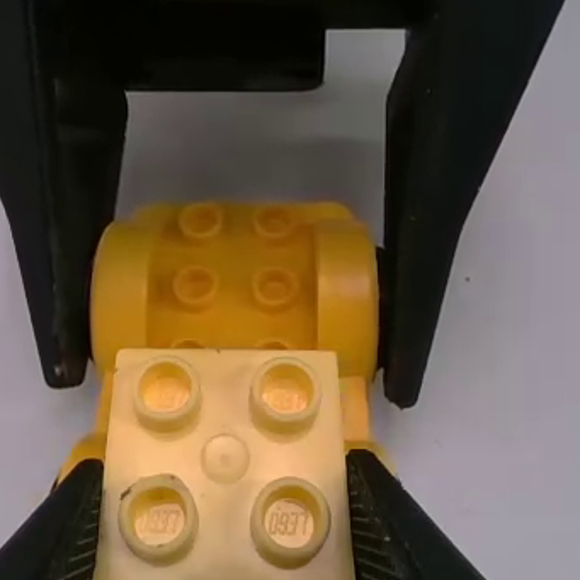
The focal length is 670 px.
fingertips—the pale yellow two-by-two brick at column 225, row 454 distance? 1.3 centimeters
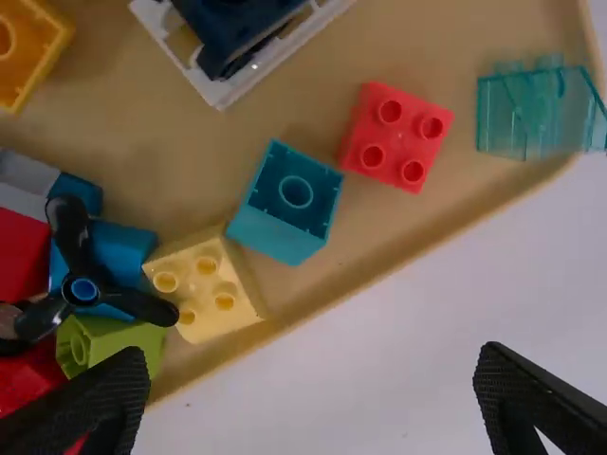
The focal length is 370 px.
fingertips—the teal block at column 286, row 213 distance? 5.7 centimeters
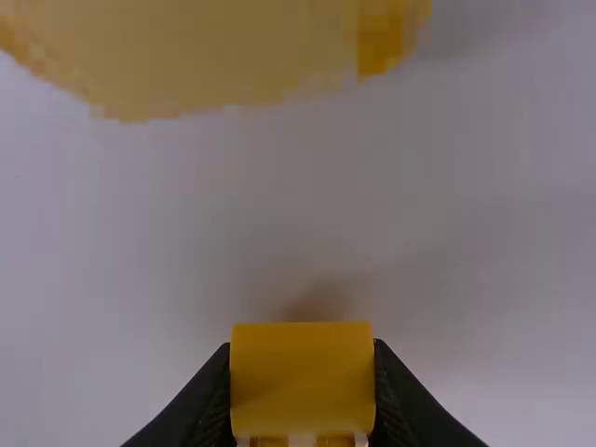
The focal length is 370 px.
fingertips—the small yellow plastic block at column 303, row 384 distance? 1.7 centimeters
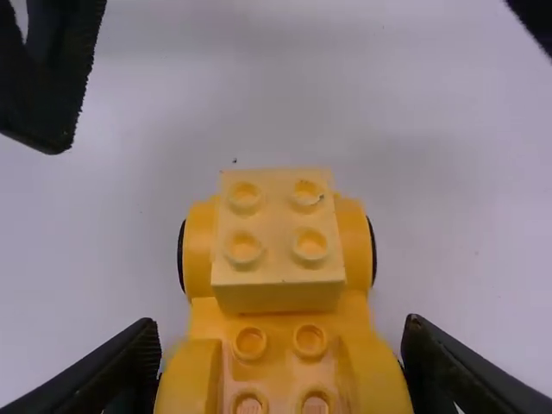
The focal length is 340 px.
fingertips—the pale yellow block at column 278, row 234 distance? 3.0 centimeters
